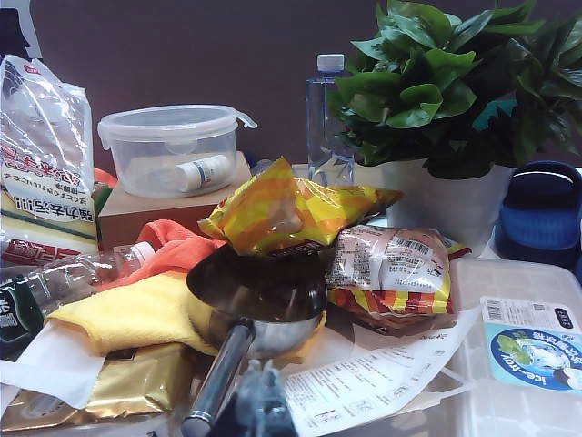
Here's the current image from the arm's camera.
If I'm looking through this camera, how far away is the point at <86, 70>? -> 70.1cm
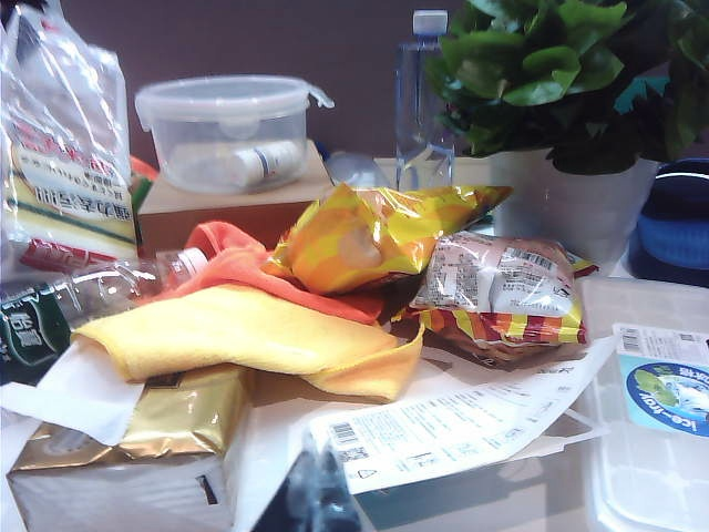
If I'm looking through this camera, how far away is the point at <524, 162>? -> 42.4cm
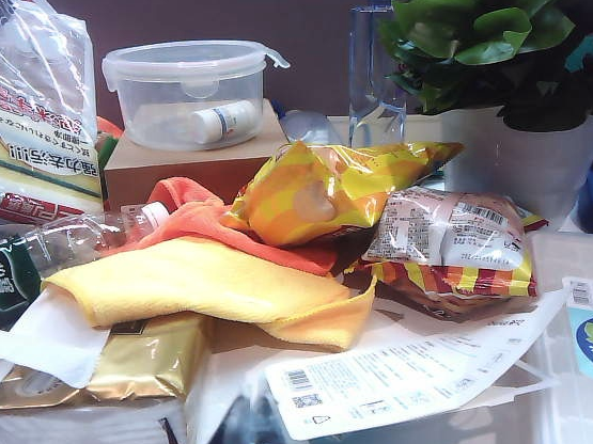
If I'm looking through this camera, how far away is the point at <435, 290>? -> 34.6cm
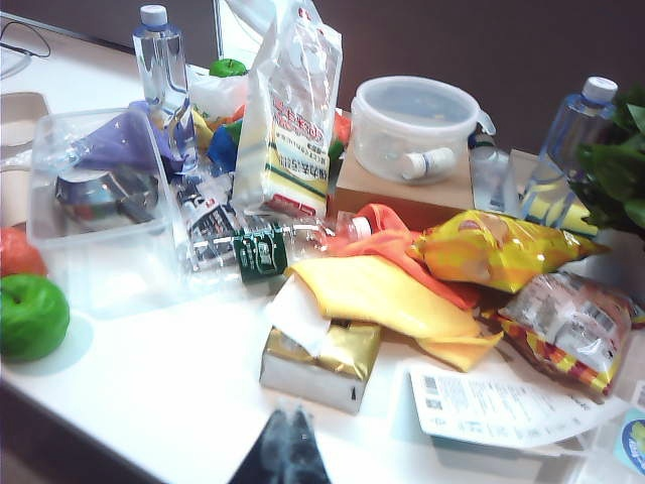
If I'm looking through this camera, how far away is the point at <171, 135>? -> 66.7cm
